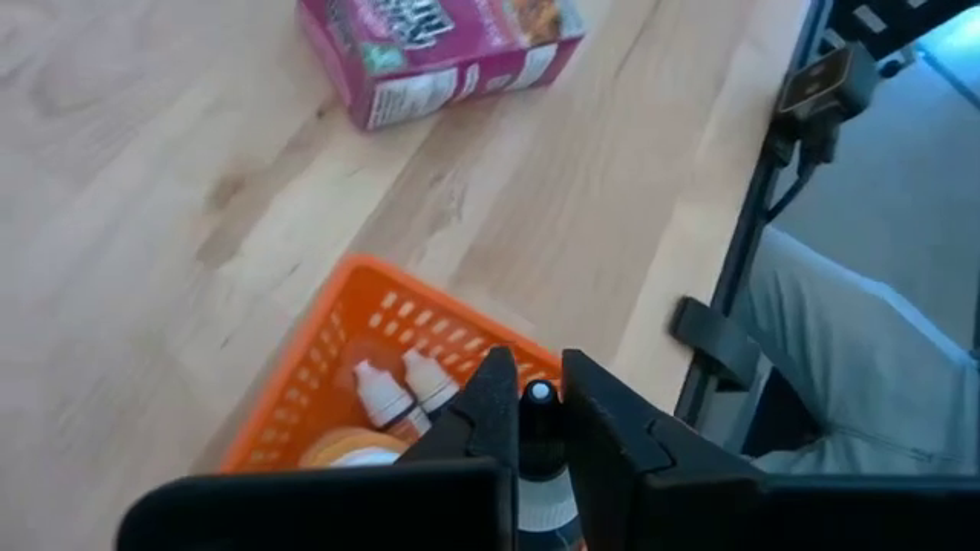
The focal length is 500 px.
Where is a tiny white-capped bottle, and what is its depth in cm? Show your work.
Position in the image: (395, 414)
Edge pixels: (370, 419), (402, 387)
Span in the image = √((402 - 370)² + (419 - 387)²) = 45 px
Actual span ≈ 1.6 cm
Depth = focal length × actual span / span in the image = 500 × 1.6 / 45 = 17.8 cm
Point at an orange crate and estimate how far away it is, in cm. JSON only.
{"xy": [378, 314], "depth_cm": 18.4}
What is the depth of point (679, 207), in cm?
29.0
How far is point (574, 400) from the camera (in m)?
0.085
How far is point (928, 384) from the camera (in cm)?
62.0
